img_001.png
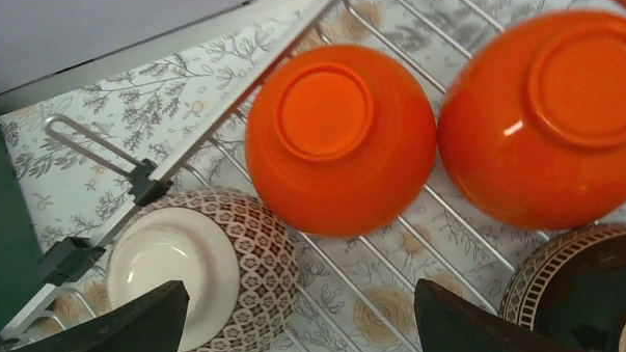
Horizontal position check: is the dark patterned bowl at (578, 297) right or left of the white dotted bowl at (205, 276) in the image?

right

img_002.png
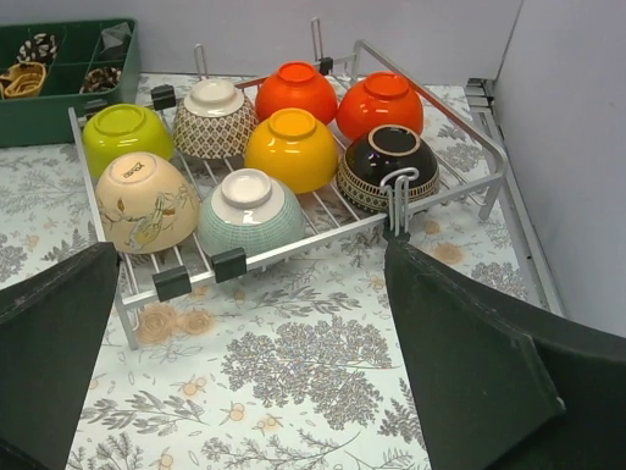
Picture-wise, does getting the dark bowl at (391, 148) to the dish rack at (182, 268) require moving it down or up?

down

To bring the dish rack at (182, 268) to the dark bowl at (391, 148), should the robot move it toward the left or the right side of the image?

right

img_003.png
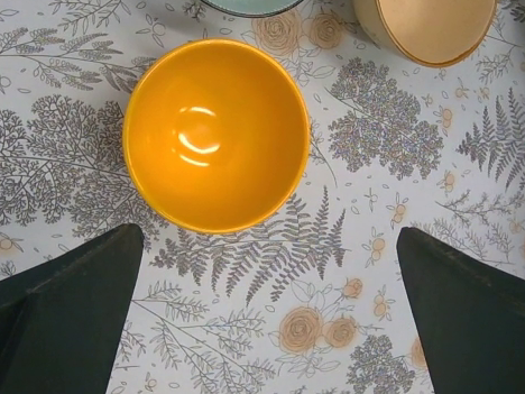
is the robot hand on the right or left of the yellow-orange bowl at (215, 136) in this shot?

right

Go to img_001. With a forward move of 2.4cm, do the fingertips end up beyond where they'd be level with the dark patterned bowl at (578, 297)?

Yep

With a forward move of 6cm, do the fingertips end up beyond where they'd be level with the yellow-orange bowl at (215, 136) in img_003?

Nope

